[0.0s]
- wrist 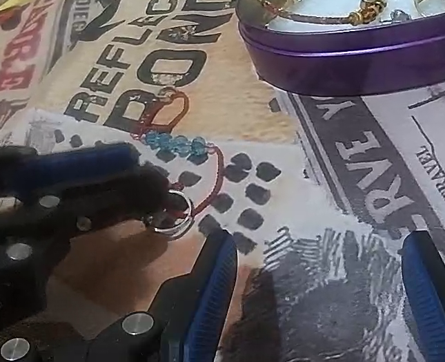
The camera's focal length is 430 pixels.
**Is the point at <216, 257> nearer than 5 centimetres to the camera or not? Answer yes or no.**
No

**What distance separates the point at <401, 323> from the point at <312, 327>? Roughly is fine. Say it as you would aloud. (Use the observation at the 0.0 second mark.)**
Three centimetres

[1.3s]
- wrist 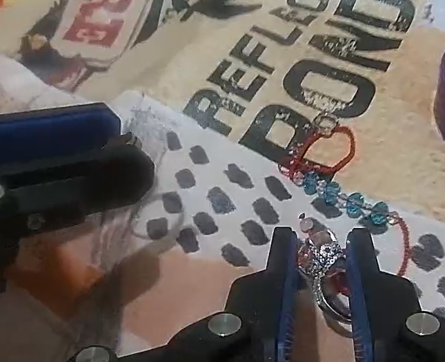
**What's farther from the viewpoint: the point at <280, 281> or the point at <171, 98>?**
The point at <171, 98>

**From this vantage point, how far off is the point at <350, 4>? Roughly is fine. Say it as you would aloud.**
Twenty-one centimetres

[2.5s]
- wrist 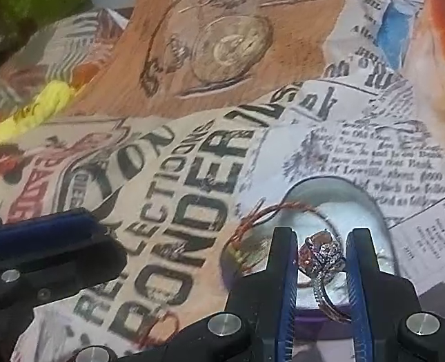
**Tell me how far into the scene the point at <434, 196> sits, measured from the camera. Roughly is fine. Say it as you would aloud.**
Twenty-six centimetres

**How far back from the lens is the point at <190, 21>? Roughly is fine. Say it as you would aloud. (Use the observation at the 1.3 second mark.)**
Twenty-two centimetres

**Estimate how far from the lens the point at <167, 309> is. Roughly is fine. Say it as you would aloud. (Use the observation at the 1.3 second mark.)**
Thirteen centimetres

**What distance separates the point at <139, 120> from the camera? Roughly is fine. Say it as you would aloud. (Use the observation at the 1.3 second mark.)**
Eighteen centimetres

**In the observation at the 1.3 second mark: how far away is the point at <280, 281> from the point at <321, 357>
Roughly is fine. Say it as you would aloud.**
Four centimetres

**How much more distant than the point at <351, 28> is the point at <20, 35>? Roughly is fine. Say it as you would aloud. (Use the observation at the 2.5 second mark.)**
Seventy-nine centimetres

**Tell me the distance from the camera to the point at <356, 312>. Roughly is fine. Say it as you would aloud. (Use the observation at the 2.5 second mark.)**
Nine centimetres

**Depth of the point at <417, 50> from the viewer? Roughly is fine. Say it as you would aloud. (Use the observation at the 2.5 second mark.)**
Fifty centimetres

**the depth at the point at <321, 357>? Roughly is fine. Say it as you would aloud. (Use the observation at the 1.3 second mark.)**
Twelve centimetres

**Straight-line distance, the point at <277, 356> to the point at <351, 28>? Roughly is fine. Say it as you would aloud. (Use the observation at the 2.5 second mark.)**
Fifty-one centimetres

